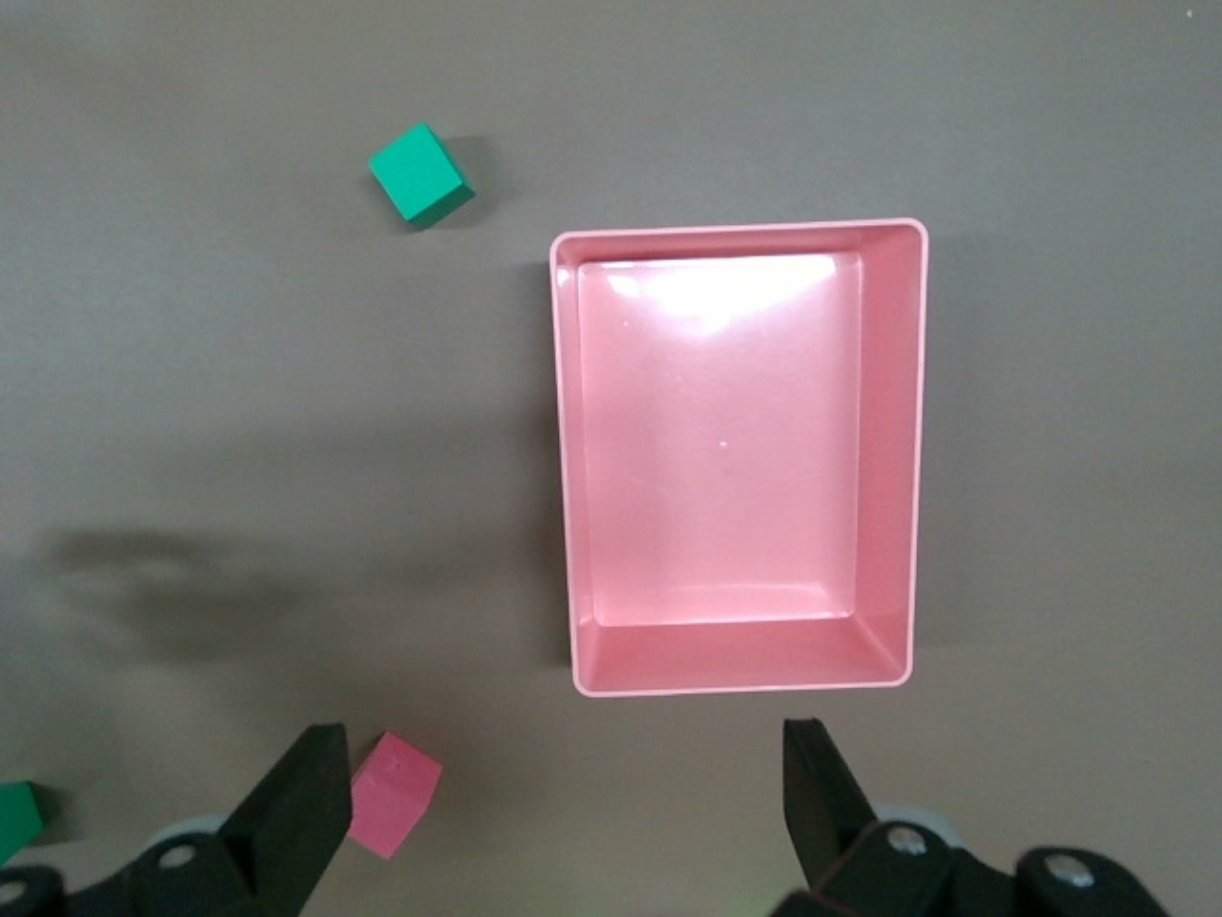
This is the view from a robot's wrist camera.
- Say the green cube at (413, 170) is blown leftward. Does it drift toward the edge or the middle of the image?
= the edge
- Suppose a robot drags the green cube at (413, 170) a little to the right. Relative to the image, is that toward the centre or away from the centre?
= toward the centre
